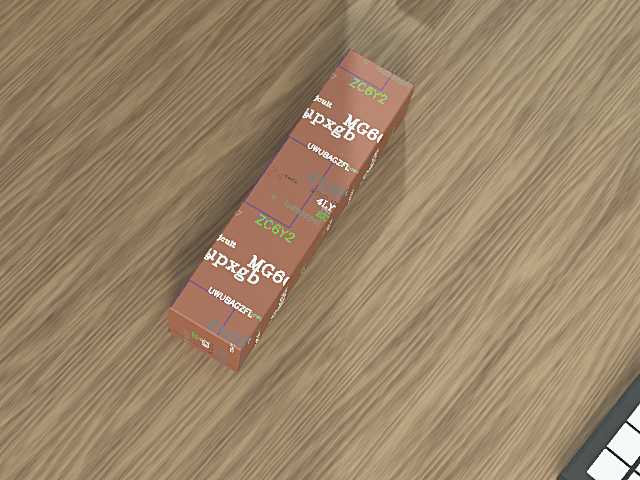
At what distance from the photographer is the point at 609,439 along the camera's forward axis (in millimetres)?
727

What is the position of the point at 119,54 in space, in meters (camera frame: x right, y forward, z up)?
(-0.119, 0.806, 0.110)

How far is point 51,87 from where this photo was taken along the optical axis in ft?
2.598

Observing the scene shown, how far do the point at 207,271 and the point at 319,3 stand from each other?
0.210m

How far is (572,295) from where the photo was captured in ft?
2.540

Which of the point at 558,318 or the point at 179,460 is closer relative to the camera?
the point at 179,460

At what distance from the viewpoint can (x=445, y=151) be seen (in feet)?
2.634

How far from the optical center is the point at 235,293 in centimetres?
71.2

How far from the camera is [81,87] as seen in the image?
2.605 ft

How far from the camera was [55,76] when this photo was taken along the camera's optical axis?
0.795m

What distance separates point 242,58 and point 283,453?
24.2 cm

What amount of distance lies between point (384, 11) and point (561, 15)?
0.112 meters

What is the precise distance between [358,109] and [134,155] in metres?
0.131

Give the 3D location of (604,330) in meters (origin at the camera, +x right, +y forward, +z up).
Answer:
(0.161, 0.767, -0.051)

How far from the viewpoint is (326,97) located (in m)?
0.765

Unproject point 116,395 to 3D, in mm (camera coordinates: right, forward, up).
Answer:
(-108, 722, -83)

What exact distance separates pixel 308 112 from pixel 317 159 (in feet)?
0.097

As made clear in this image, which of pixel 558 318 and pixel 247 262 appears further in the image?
pixel 558 318

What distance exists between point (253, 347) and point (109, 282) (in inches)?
3.44

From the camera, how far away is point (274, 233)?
2.389 ft
